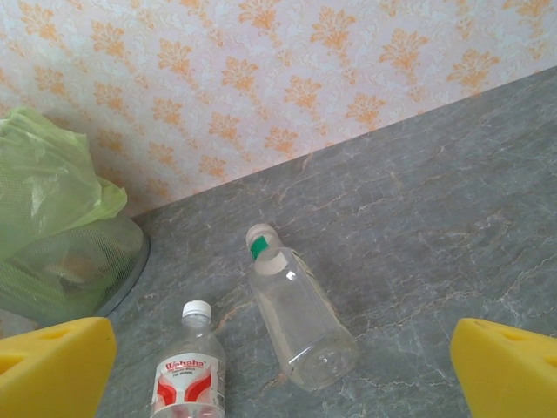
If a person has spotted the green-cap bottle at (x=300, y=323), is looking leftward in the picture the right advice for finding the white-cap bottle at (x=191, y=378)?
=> yes
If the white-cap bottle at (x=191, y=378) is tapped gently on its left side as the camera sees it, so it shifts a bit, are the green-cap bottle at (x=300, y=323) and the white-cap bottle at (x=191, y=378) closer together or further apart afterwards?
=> closer together
